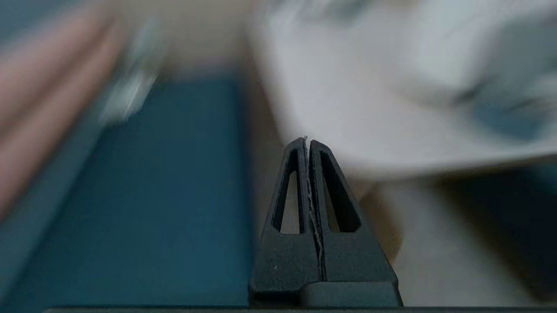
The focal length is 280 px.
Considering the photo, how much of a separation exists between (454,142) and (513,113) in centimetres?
8.8

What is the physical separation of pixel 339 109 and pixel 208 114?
0.625 m

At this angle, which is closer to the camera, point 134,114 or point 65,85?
point 65,85

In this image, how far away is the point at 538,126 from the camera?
0.411 meters

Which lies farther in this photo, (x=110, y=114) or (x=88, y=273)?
(x=110, y=114)

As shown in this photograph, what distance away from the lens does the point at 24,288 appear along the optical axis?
0.547 meters

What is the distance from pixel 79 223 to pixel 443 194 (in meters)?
1.404

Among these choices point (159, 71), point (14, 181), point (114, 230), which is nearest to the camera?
point (14, 181)

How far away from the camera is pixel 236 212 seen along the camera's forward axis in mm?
693

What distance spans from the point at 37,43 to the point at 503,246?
62.90 inches

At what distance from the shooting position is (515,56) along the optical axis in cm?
43.2

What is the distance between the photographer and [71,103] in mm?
758

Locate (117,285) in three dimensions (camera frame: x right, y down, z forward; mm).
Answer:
(-317, 242, 547)

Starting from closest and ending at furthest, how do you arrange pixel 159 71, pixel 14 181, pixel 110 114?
pixel 14 181
pixel 110 114
pixel 159 71

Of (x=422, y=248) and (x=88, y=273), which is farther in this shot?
(x=422, y=248)

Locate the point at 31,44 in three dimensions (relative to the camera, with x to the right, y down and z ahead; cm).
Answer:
(-60.7, -28.6, 68.3)

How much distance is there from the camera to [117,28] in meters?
1.118

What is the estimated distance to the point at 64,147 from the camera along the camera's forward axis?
761 millimetres

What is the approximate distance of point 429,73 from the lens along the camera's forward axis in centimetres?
53.7

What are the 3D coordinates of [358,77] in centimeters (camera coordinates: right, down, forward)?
(17.0, -18.5, 61.6)

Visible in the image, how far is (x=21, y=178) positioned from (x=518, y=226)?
1388 millimetres

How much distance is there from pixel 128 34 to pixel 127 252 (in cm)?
101.4

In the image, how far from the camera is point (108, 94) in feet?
3.446
